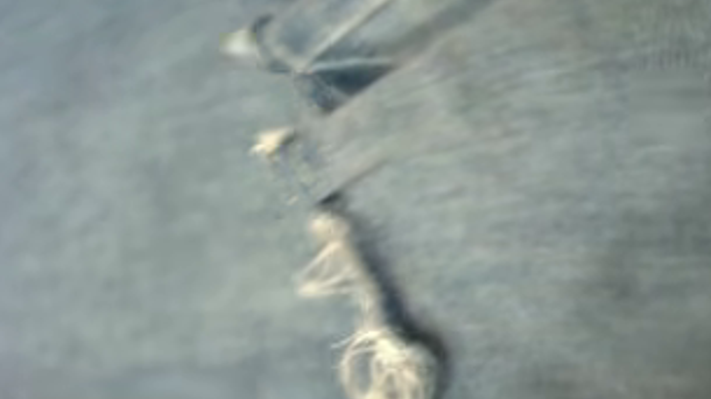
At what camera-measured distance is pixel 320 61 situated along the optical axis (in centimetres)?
21.6

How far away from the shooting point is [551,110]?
17.5 cm

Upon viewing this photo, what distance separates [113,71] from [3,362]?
169 mm

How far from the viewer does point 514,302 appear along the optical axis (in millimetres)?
192

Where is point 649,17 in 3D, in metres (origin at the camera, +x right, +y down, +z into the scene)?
(0.063, -0.039, 0.155)

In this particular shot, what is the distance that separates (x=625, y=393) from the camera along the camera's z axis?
0.177m

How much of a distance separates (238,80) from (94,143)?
0.081m

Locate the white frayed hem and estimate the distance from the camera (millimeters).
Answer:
(364, 353), 228 millimeters

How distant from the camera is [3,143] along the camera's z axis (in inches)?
13.00

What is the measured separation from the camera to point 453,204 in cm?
19.8

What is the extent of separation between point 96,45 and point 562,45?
6.91 inches

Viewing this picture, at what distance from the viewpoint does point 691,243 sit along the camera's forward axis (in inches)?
6.29

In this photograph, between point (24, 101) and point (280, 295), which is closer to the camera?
point (280, 295)

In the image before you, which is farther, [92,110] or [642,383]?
[92,110]

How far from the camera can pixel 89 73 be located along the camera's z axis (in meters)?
0.285

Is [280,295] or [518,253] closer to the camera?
[518,253]

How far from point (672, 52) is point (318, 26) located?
0.326 ft

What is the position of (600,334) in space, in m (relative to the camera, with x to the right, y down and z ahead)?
(0.060, 0.033, 0.179)
